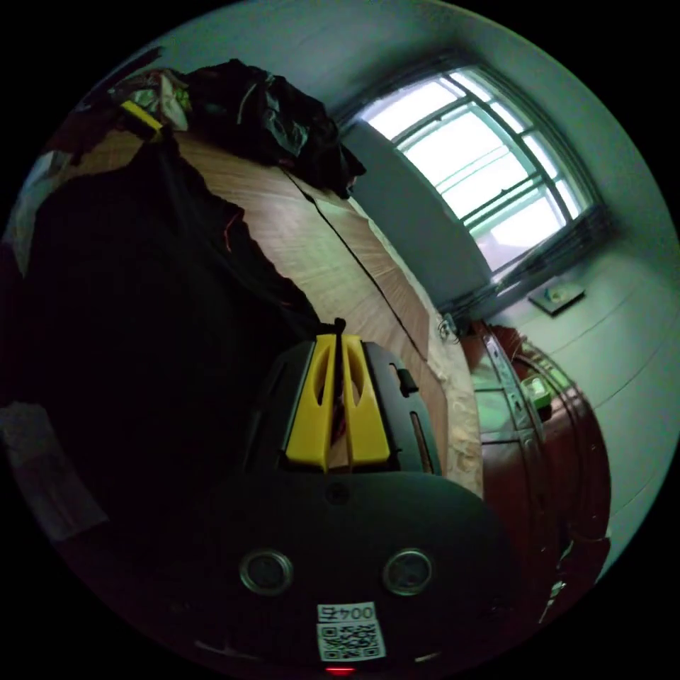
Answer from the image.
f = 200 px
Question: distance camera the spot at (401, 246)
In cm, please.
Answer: 173.5 centimetres

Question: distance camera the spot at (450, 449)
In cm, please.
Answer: 49.8 centimetres

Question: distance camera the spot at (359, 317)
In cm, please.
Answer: 43.8 centimetres

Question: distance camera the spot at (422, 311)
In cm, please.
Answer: 98.9 centimetres

